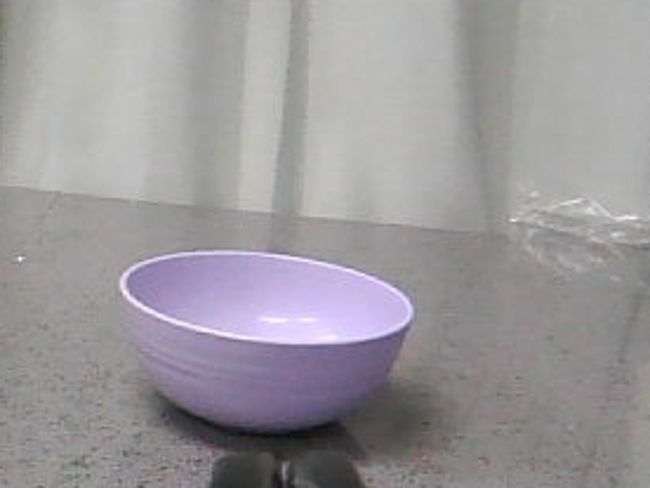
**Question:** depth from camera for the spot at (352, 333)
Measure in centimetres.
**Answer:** 56.7 centimetres.

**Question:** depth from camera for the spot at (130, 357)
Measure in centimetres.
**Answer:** 59.7 centimetres.

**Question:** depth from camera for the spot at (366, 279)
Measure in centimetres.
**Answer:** 57.2 centimetres.

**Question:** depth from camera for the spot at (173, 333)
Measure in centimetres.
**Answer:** 47.8 centimetres.

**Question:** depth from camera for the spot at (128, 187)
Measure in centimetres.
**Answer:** 95.3 centimetres.

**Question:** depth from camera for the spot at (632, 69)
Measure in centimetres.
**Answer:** 96.6 centimetres.

